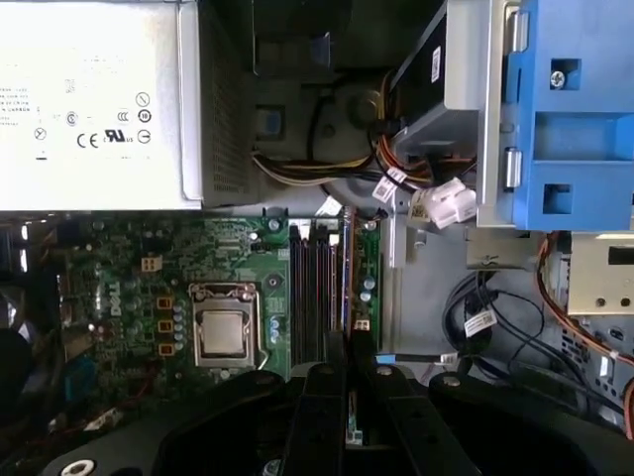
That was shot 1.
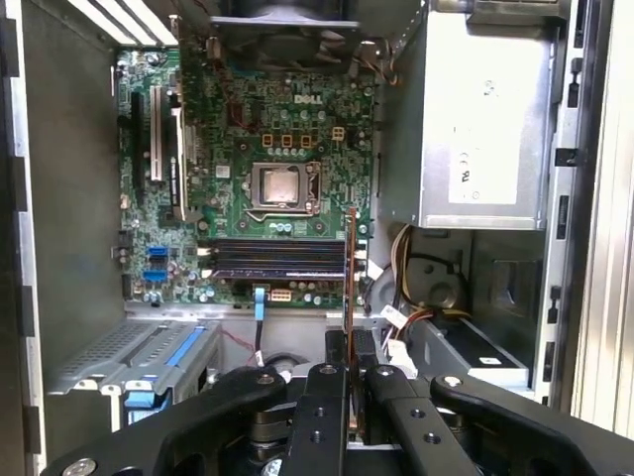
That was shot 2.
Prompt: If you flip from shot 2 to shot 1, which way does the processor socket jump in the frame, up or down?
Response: Down.

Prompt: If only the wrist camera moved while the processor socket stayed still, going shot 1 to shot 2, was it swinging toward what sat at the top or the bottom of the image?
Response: The bottom.

